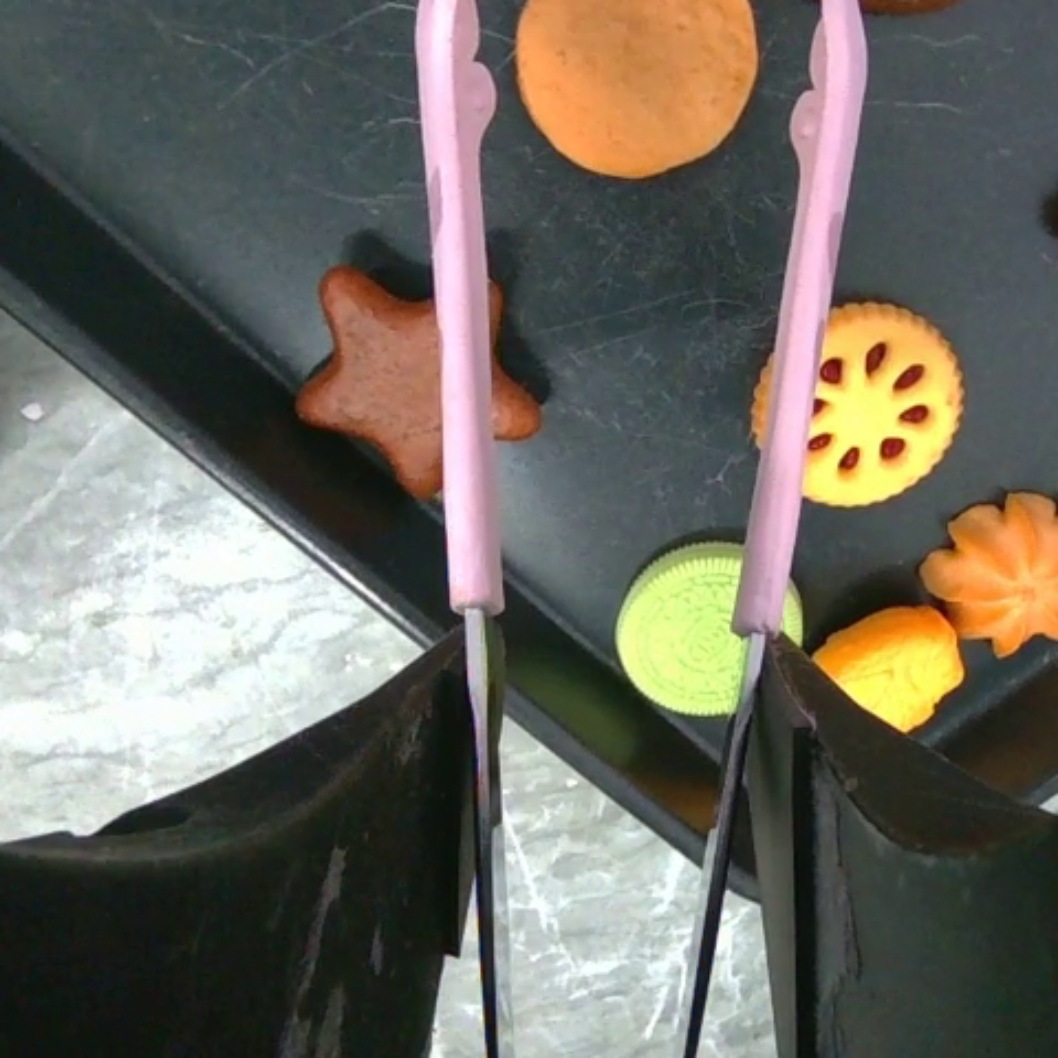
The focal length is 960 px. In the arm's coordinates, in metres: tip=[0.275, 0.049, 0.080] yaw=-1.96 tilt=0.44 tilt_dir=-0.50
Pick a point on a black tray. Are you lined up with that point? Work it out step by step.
Black tray: at (148, 133)
Where the gripper would land: (621, 471)
Error right in the picture ≈ -0.088 m
Error up in the picture ≈ 0.072 m
Picture right, in the arm's axes = (cos(yaw), sin(yaw)) = (cos(-1.96), sin(-1.96)) = (-0.379, -0.925)
Picture up, in the arm's axes = (-sin(yaw), cos(yaw)) = (0.925, -0.379)
Move = error right × picture right + error up × picture up = -0.088 × (-0.379, -0.925) + 0.072 × (0.925, -0.379) = (0.100, 0.054) m
New position = tip + move = (0.275, 0.049) + (0.100, 0.054) = (0.375, 0.103) m
Length of the move = √(0.100² + 0.054²) = 0.114 m
Lined up (within 0.02 m)? 0.114 ≥ 0.02, so no
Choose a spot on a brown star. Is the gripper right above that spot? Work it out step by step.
Brown star: at (404, 378)
Where the gripper would land: (621, 471)
Error right in the picture ≈ -0.042 m
Error up in the picture ≈ 0.027 m
Picture right, in the arm's axes = (cos(yaw), sin(yaw)) = (cos(-1.96), sin(-1.96)) = (-0.379, -0.925)
Picture up, in the arm's axes = (-sin(yaw), cos(yaw)) = (0.925, -0.379)
Move = error right × picture right + error up × picture up = -0.042 × (-0.379, -0.925) + 0.027 × (0.925, -0.379) = (0.041, 0.029) m
New position = tip + move = (0.275, 0.049) + (0.041, 0.029) = (0.316, 0.078) m
Length of the move = √(0.041² + 0.029²) = 0.050 m
Lined up (within 0.02 m)? 0.050 ≥ 0.02, so no
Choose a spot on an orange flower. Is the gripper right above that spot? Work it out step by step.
Orange flower: at (1012, 576)
Where the gripper would land: (621, 471)
Error right in the picture ≈ 0.090 m
Error up in the picture ≈ -0.025 m
Picture right, in the arm's axes = (cos(yaw), sin(yaw)) = (cos(-1.96), sin(-1.96)) = (-0.379, -0.925)
Picture up, in the arm's axes = (-sin(yaw), cos(yaw)) = (0.925, -0.379)
Move = error right × picture right + error up × picture up = 0.090 × (-0.379, -0.925) + (-0.025) × (0.925, -0.379) = (-0.057, -0.074) m
New position = tip + move = (0.275, 0.049) + (-0.057, -0.074) = (0.218, -0.025) m
Length of the move = √((-0.057)² + (-0.074)²) = 0.093 m
Lined up (within 0.02 m)? 0.093 ≥ 0.02, so no
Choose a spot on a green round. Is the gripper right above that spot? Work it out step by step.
Green round: at (691, 631)
Where the gripper would land: (621, 471)
Error right in the picture ≈ 0.015 m
Error up in the picture ≈ -0.037 m
Picture right, in the arm's axes = (cos(yaw), sin(yaw)) = (cos(-1.96), sin(-1.96)) = (-0.379, -0.925)
Picture up, in the arm's axes = (-sin(yaw), cos(yaw)) = (0.925, -0.379)
Move = error right × picture right + error up × picture up = 0.015 × (-0.379, -0.925) + (-0.037) × (0.925, -0.379) = (-0.040, 0.000) m
New position = tip + move = (0.275, 0.049) + (-0.040, 0.000) = (0.235, 0.049) m
Length of the move = √((-0.040)² + 0.000²) = 0.040 m
Lined up (within 0.02 m)? 0.040 ≥ 0.02, so no
